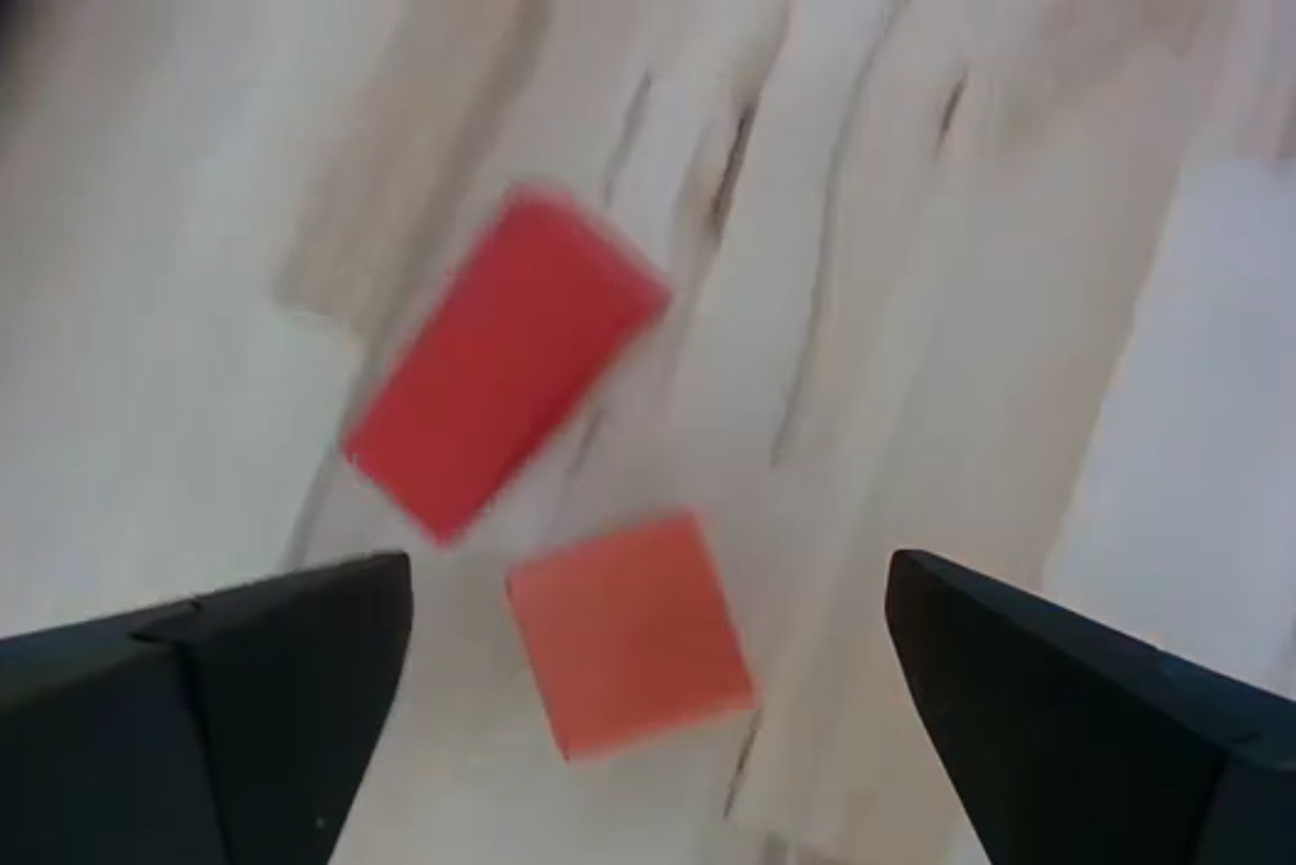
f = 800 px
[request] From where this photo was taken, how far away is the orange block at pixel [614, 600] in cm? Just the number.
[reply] 11.5
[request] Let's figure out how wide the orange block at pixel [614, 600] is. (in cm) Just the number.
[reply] 3.0
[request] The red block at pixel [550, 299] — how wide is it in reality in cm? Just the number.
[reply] 2.9
